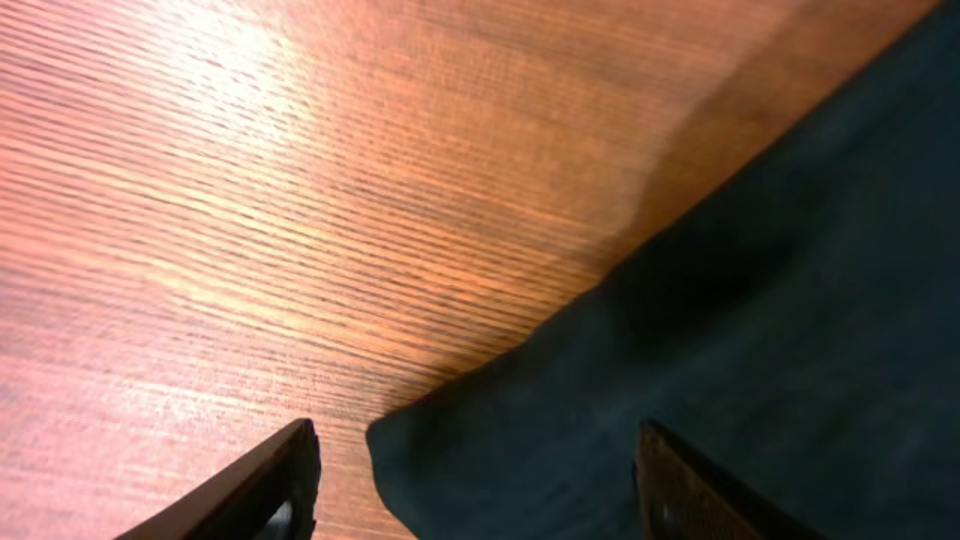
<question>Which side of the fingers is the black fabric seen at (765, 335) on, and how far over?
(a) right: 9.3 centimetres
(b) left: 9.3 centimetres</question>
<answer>a</answer>
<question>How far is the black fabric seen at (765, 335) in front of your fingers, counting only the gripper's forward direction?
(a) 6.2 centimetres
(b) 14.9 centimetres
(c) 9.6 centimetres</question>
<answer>a</answer>
